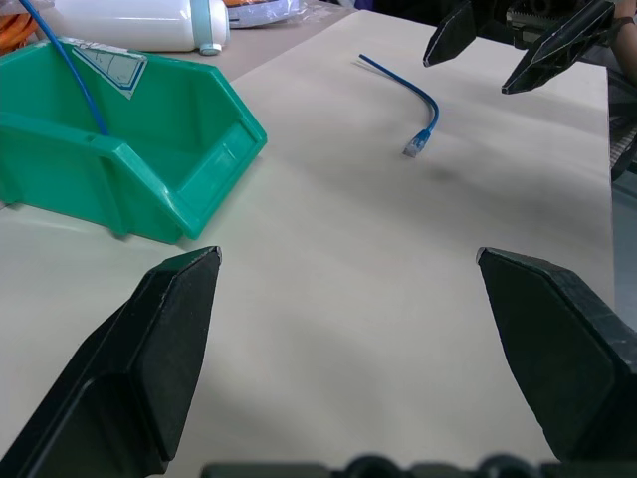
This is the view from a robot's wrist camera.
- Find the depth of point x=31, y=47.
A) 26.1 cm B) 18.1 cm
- A) 26.1 cm
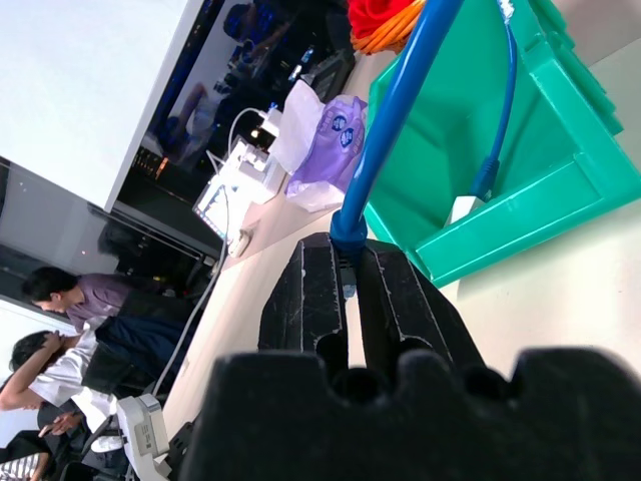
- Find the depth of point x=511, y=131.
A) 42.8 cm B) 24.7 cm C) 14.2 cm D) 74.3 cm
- B) 24.7 cm
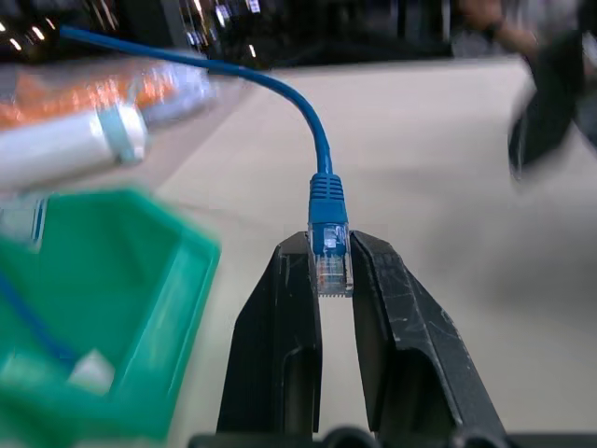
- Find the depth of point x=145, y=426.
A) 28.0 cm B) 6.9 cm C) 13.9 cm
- C) 13.9 cm
